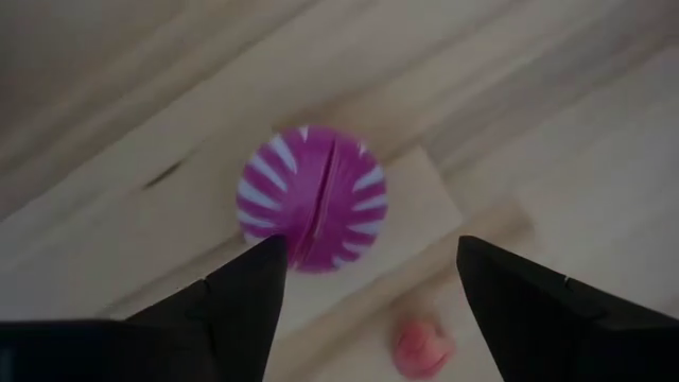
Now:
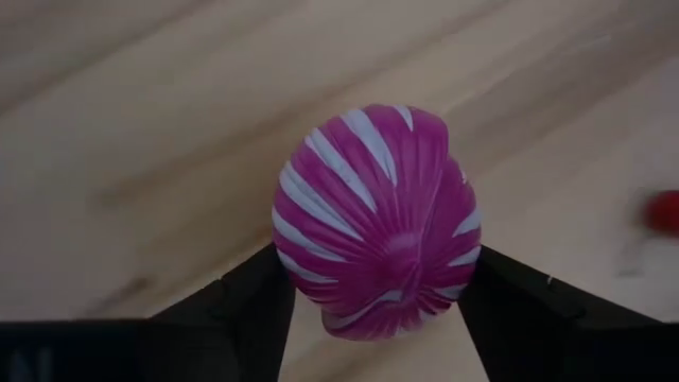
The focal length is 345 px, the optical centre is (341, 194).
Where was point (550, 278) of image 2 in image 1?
on the gripper
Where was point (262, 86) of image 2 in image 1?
[398, 43]
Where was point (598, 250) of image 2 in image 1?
out of view
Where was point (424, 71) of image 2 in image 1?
[526, 24]
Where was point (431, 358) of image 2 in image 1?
hidden
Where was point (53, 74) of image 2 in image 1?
[255, 42]
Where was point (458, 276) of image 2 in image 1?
on the gripper
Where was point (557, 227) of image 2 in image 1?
[643, 157]
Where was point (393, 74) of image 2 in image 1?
[500, 28]
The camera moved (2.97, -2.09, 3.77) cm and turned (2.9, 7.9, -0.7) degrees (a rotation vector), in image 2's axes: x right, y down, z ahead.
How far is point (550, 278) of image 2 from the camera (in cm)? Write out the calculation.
Match in image 1: it moves with the camera, so can't triangulate
Depth by eye ≈ 7.5 cm
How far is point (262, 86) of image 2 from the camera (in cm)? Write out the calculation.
Match in image 1: (398, 43)
Lens distortion: small
Without the rotation = (398, 43) rotated by (-2.9, -7.9, 0.7) degrees = (351, 66)
Shift in x = 351 - 262 = 89 px
Pixels from centre = 351 - 341 = 10 px
Depth = (focal length × move right - pixels from centre × move ahead) / shift = (345 × 2.97 - 10 × 3.77) / 89 = (1024.65 - 37.7) / 89 = 986.95 / 89 = 11.1 cm
